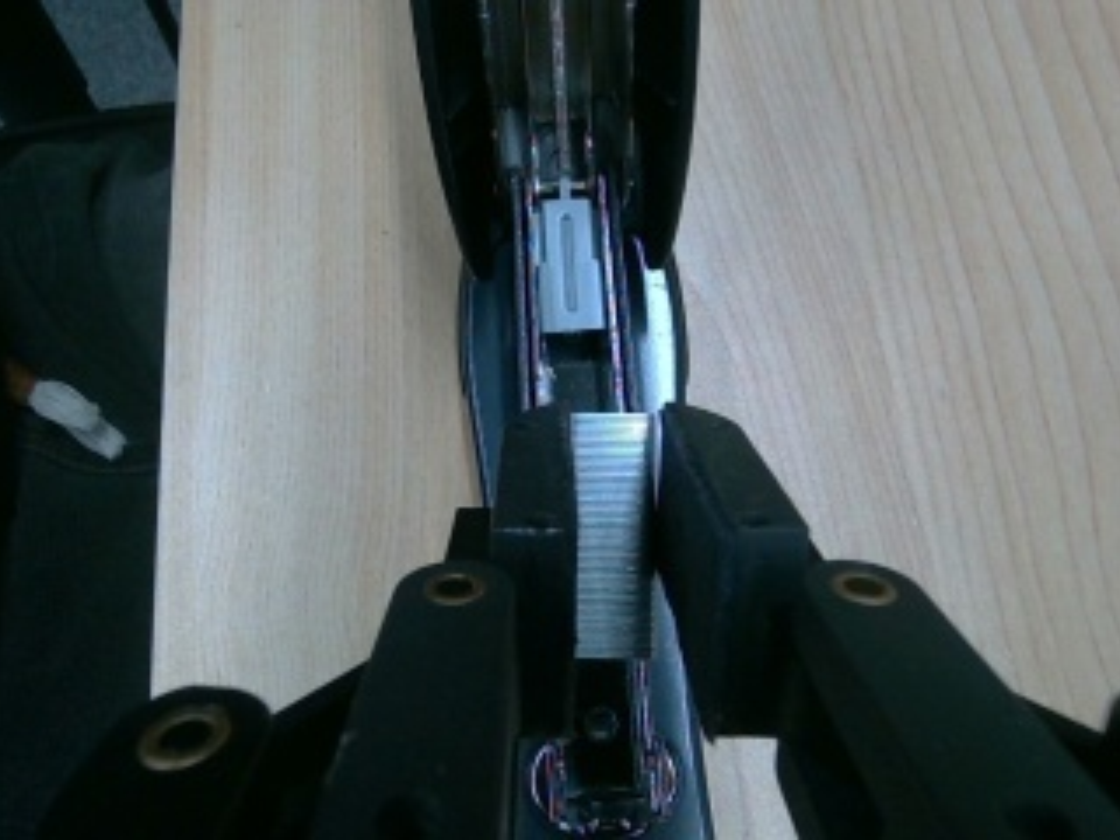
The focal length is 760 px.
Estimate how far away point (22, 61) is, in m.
0.40
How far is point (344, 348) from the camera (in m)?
0.19
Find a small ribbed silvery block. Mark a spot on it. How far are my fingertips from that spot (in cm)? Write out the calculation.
Where the fingertips would meet: at (612, 463), depth ≈ 11.2 cm
Small ribbed silvery block: at (610, 435), depth ≈ 10.3 cm
Ahead = object depth - fingertip depth = 10.3 - 11.2 = -0.9 cm
Right of the fingertips ≈ -0.1 cm
Down from the fingertips ≈ -0.4 cm
Straight-line distance = sqrt(ahead^2 + right^2 + down^2) = sqrt((-0.9)^2 + (-0.1)^2 + (-0.4)^2) = 1.0 cm
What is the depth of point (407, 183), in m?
0.20
